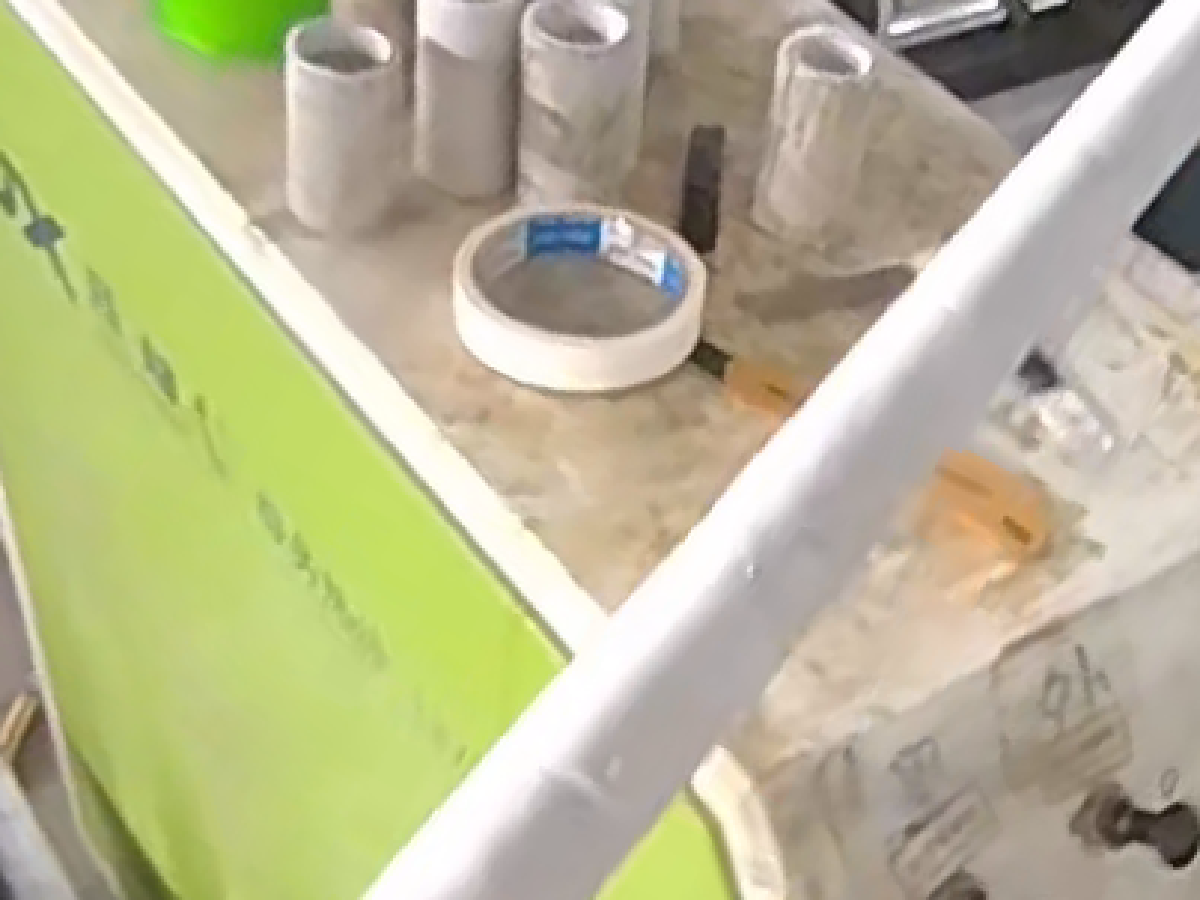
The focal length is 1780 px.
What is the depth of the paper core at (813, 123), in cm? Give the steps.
Opposite edges: (831, 24), (797, 251)
Real size ≈ 9.1 cm
Size in pixels = √((831 - 797)² + (251 - 24)²) = 230 px
Depth = focal length · real size / size in pixels = 1780 · 9.1 / 230 = 70.4 cm
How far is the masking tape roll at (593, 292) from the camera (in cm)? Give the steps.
Opposite edges: (450, 298), (707, 298)
Real size ≈ 9.6 cm
Size in pixels = 707 - 450 = 257 px
Depth = focal length · real size / size in pixels = 1780 · 9.6 / 257 = 66.5 cm
